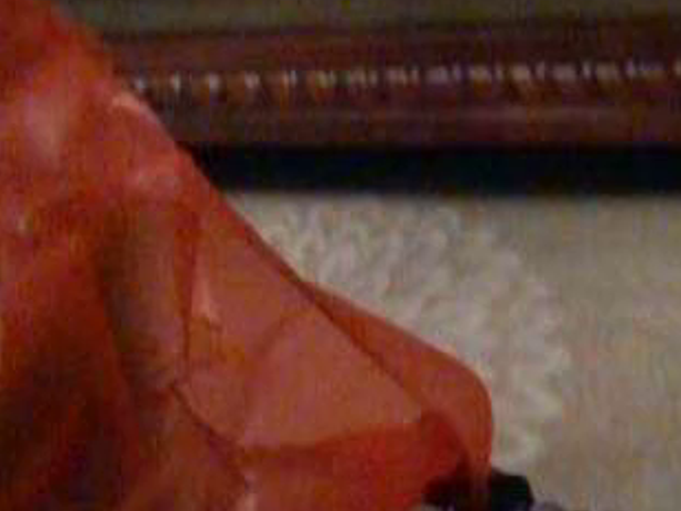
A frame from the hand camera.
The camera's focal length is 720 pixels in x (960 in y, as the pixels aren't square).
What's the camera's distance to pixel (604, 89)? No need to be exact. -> 63 centimeters
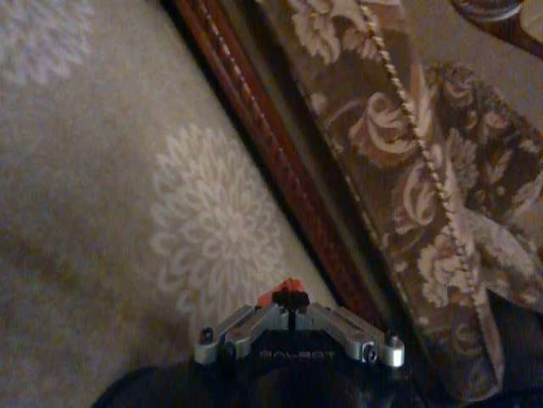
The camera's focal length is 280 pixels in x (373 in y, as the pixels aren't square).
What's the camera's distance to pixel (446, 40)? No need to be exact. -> 125 centimeters
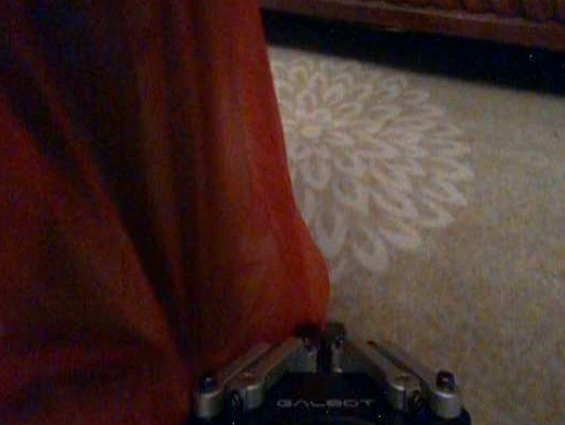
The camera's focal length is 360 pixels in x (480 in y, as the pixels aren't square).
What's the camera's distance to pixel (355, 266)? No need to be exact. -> 36 centimeters
